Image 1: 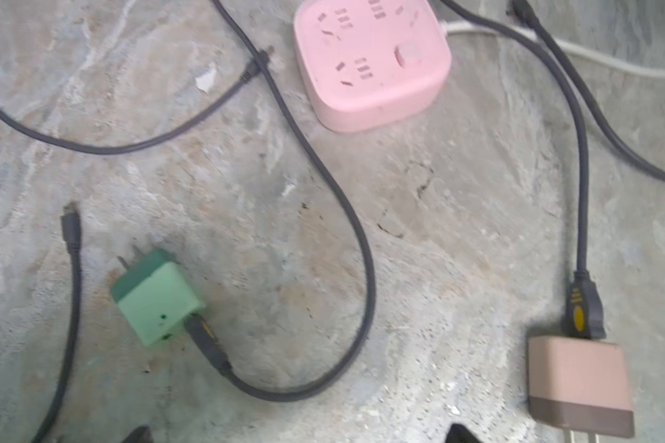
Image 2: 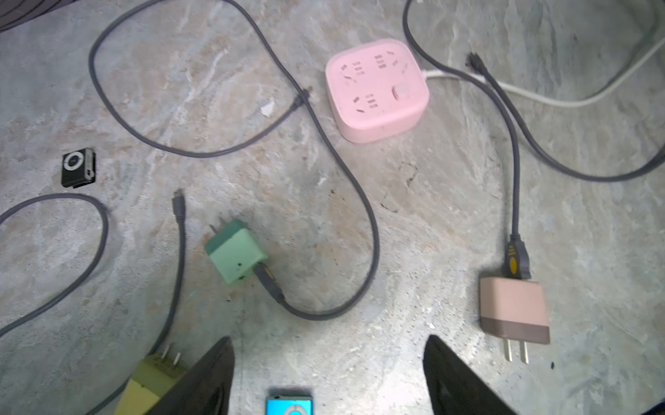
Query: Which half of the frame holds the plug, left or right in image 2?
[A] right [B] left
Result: A
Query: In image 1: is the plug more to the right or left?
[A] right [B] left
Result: A
